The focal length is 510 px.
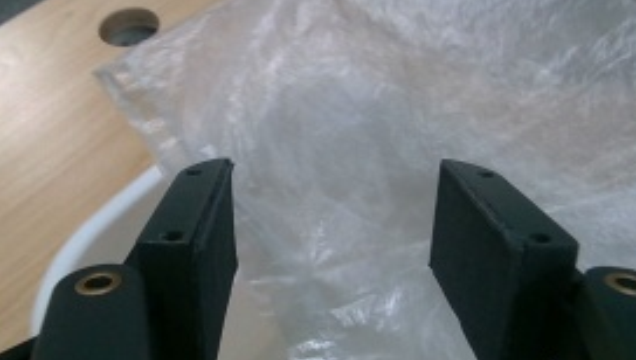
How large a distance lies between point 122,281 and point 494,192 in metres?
0.07

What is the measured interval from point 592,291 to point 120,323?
64mm

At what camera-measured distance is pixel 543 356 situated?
78mm

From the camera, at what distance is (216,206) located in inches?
3.70

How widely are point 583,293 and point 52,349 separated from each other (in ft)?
0.23

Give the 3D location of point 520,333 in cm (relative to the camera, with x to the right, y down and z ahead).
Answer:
(3.1, 2.4, 7.7)

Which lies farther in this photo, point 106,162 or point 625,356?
point 106,162

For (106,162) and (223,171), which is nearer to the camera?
(223,171)

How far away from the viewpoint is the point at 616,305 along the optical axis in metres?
0.07

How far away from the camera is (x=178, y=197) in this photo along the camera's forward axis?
9.5 cm

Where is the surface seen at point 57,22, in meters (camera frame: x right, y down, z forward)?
(-0.215, -0.130, 0.421)

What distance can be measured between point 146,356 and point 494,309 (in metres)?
0.05

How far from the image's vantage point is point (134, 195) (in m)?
0.13

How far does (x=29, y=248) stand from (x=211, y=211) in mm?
258

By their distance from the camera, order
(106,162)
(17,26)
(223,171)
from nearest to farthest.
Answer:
(223,171), (106,162), (17,26)

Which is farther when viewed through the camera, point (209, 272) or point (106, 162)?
point (106, 162)

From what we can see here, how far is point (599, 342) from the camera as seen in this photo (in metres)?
0.06

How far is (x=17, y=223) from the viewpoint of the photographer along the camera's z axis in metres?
0.31

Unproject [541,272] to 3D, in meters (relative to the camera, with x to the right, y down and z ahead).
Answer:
(0.032, 0.013, 0.072)

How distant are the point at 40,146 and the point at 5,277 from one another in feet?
0.32

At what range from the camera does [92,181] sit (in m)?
0.33

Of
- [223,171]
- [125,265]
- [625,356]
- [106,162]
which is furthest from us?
[106,162]

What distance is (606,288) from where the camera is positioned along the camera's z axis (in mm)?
69
